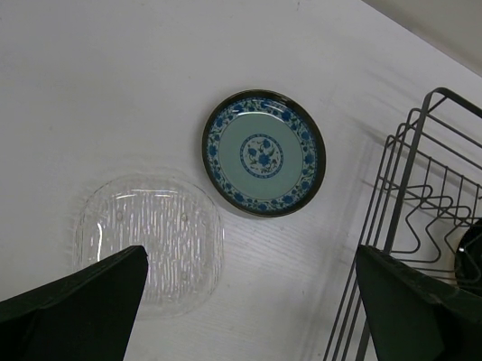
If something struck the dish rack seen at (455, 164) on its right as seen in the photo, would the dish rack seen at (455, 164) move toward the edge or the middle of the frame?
The middle.
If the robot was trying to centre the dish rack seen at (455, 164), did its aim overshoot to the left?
Yes.
